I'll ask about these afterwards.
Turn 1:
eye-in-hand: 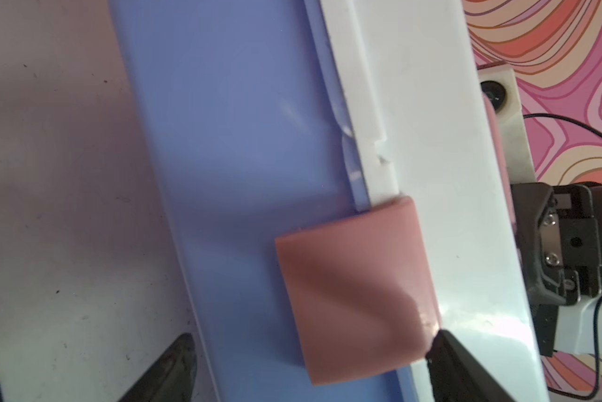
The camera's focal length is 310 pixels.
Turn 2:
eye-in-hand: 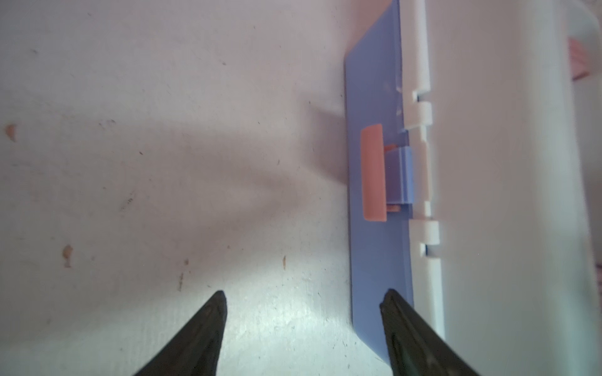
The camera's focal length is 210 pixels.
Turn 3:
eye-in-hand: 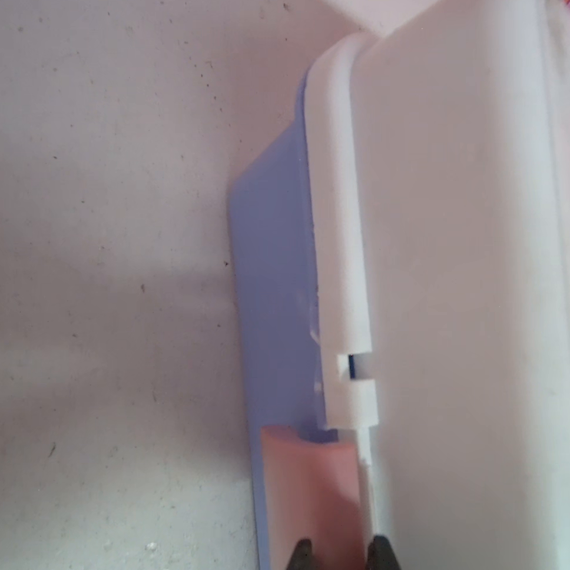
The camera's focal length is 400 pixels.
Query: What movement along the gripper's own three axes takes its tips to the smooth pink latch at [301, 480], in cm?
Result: Left 0.9 centimetres, then up 1.3 centimetres, then forward 1.3 centimetres.
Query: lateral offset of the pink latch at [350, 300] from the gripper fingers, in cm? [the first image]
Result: Right 1.2 centimetres.
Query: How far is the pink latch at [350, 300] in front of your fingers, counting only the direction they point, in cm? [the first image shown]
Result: 0.5 centimetres.
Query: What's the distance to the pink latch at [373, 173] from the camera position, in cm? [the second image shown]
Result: 11.7 centimetres.
